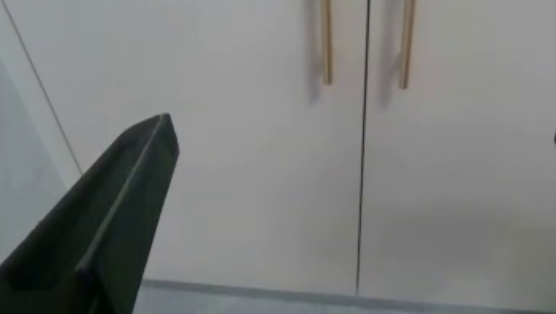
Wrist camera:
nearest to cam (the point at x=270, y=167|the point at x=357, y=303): the point at x=270, y=167
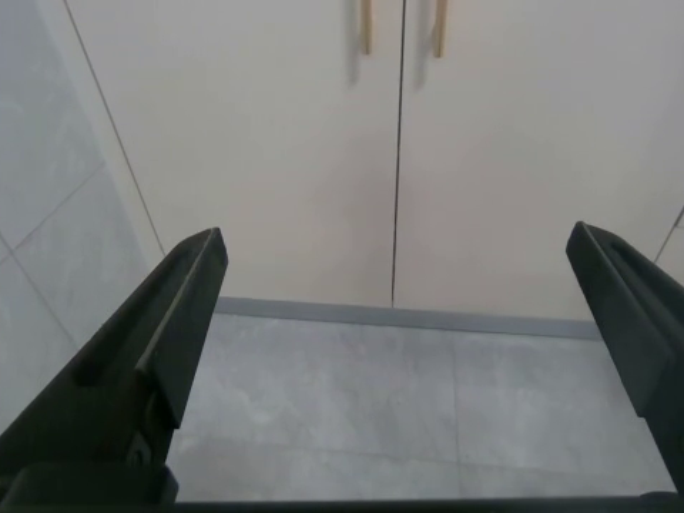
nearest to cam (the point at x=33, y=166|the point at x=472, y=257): the point at x=33, y=166
